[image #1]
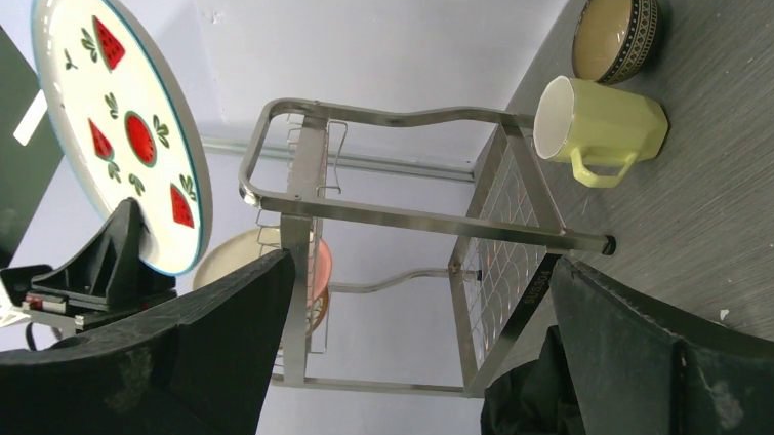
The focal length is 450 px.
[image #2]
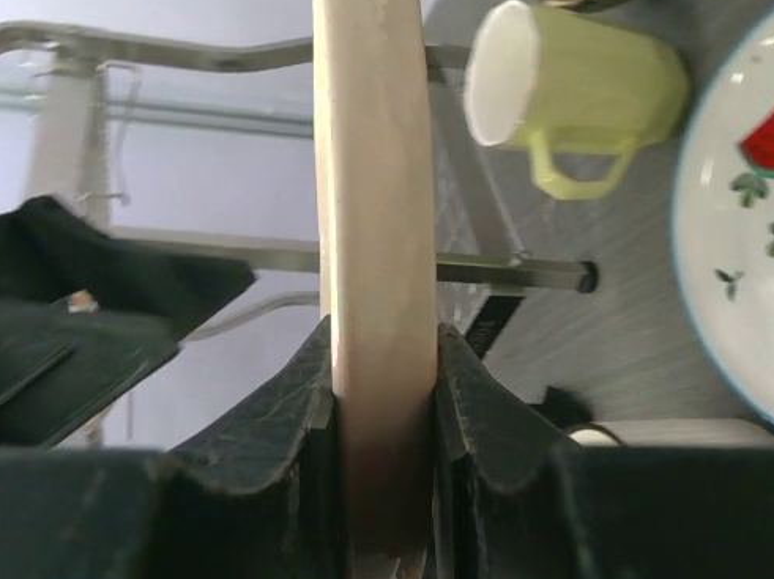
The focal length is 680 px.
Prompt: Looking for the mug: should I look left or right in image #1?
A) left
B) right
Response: B)

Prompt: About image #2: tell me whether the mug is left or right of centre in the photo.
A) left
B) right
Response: B)

